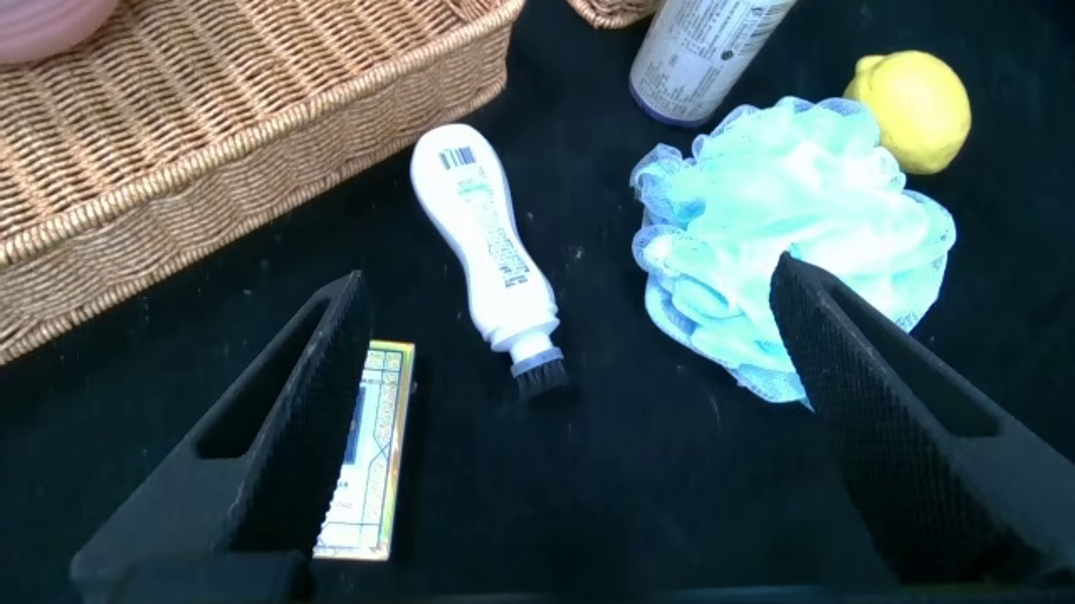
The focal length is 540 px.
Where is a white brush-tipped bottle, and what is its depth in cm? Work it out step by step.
Location: (457, 170)
Endpoints: (438, 128), (544, 389)
Apparent size = sqrt((544 - 438)^2 + (389 - 128)^2) = 282 px
Physical size ≈ 14.7 cm
Distance = focal length * physical size / apparent size = 540 * 14.7 / 282 = 28.1 cm
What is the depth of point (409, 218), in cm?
30.5
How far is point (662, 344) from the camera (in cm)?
30.3
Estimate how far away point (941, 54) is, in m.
0.431
